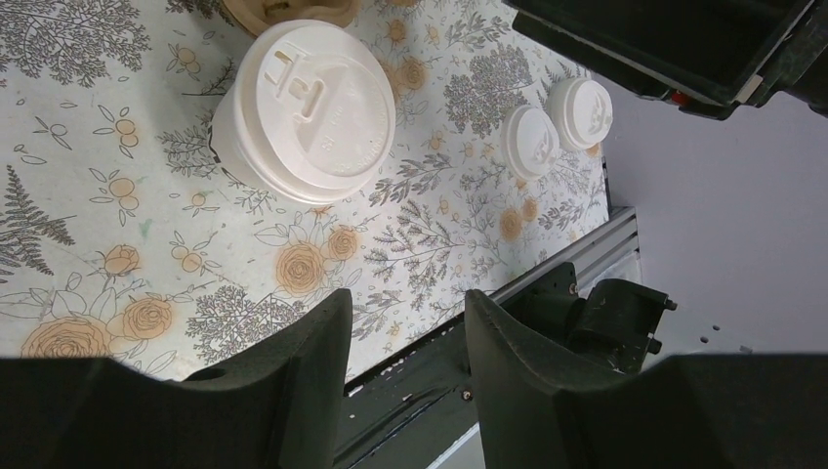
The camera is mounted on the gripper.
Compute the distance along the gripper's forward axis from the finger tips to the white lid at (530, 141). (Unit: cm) The forward distance from the fingertips along the approach axis to the white lid at (530, 141) is 31.7 centimeters.
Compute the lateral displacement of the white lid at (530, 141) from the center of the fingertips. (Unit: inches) To be in line with the white lid at (530, 141), the fingertips should slide 5.3 inches right.
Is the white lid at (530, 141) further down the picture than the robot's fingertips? No.
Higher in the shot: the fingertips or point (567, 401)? The fingertips are higher in the shot.
